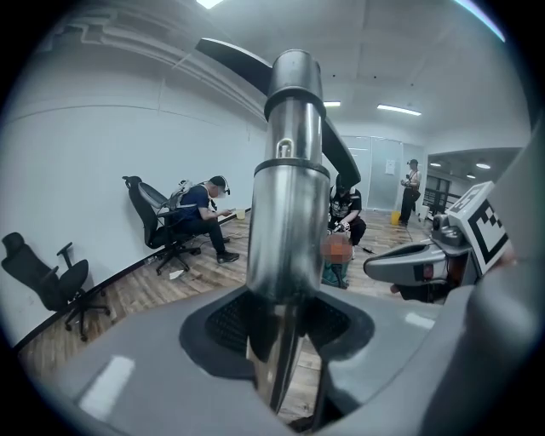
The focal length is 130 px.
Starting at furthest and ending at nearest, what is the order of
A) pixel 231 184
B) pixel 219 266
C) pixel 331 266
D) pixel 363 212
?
1. pixel 363 212
2. pixel 231 184
3. pixel 219 266
4. pixel 331 266

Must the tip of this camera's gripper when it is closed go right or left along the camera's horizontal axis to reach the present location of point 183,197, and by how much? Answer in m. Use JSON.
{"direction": "left", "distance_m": 1.006}

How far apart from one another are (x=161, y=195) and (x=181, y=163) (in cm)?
75.5

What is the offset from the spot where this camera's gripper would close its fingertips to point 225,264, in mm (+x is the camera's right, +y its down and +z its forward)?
(-603, 501, 1357)

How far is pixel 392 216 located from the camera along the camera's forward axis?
97.04 inches

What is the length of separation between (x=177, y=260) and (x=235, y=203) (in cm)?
190.7

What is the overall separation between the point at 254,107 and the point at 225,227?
9.521 ft

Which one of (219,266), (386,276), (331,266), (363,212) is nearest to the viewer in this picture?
(386,276)

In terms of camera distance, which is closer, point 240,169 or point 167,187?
point 167,187

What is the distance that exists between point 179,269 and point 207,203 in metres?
0.89

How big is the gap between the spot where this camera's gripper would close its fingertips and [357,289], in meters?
1.37

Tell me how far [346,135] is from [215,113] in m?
3.78

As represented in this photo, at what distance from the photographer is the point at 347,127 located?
3291 mm

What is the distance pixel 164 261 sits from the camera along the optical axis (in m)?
1.24

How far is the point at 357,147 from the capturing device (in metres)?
3.39

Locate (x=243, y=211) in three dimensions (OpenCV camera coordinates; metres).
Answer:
(-0.746, -0.177, 3.039)

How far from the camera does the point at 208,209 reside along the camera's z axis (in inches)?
53.36

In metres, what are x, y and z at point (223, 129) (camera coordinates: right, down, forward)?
(-1.105, -1.968, 2.375)

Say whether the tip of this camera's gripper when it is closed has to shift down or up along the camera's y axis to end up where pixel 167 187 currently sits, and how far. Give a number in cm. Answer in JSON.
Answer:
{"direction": "up", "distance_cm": 51.9}

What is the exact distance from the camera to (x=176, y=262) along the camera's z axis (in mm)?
1416

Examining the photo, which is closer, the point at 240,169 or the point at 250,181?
the point at 240,169

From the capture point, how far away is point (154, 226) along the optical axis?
1141 millimetres

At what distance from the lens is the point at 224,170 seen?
2.62 meters

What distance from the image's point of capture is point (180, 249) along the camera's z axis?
1473 millimetres

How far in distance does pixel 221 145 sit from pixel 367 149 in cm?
420.4

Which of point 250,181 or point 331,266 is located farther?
point 250,181

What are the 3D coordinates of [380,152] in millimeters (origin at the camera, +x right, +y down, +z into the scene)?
(3346, -2095, 3129)
